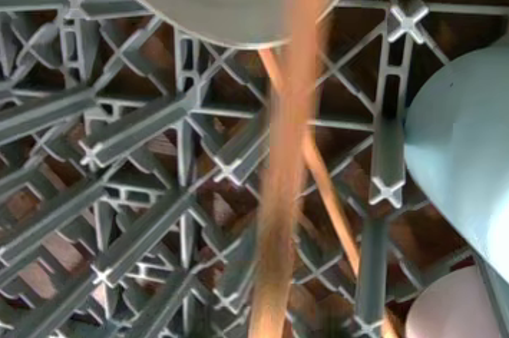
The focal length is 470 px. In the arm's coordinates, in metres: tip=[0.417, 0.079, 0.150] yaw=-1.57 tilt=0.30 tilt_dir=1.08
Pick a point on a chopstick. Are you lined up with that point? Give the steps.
Chopstick: pixel (277, 224)
Where the gripper would land: (271, 302)
Offset right in the image ≈ 0.000 m
Offset up in the image ≈ 0.018 m
Image right, in the arm's axes = (cos(yaw), sin(yaw)) = (cos(-1.57), sin(-1.57)) = (0.001, -1.000)
Image up, in the arm's axes = (-sin(yaw), cos(yaw)) = (1.000, 0.001)
Move = offset right × image right + offset up × image up = 0.000 × (0.001, -1.000) + 0.018 × (1.000, 0.001) = (0.018, 0.000) m
Target = tip + move = (0.417, 0.079) + (0.018, 0.000) = (0.435, 0.079) m
Length of the move = √(0.018² + 0.000²) = 0.018 m
Lined up (within 0.02 m)? 0.018 < 0.02, so yes
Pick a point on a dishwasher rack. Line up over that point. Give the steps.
Dishwasher rack: pixel (26, 109)
Where the gripper would land: (271, 302)
Offset right in the image ≈ -0.134 m
Offset up in the image ≈ 0.014 m
Image right, in the arm's axes = (cos(yaw), sin(yaw)) = (cos(-1.57), sin(-1.57)) = (0.001, -1.000)
Image up, in the arm's axes = (-sin(yaw), cos(yaw)) = (1.000, 0.001)
Move = offset right × image right + offset up × image up = -0.134 × (0.001, -1.000) + 0.014 × (1.000, 0.001) = (0.014, 0.134) m
Target = tip + move = (0.417, 0.079) + (0.014, 0.134) = (0.431, 0.213) m
Length of the move = √(0.014² + 0.134²) = 0.135 m
Lined up already (within 0.02 m)? 0.135 ≥ 0.02, so no
